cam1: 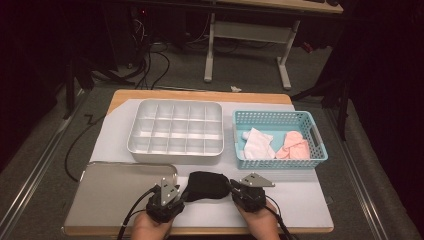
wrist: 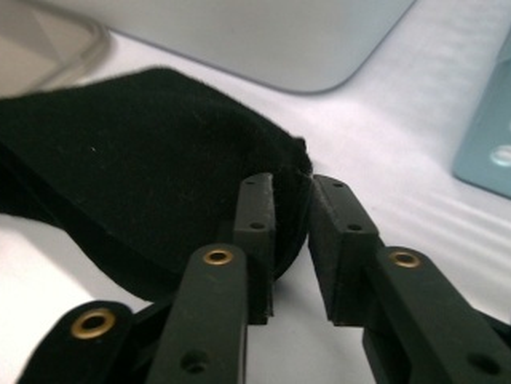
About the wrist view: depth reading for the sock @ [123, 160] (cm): 12.2
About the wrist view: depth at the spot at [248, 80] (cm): 19.2
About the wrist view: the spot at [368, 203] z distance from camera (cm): 14.0
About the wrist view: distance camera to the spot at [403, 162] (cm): 15.0
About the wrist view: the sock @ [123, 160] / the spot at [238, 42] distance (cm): 8.8
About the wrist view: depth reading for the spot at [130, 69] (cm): 21.1
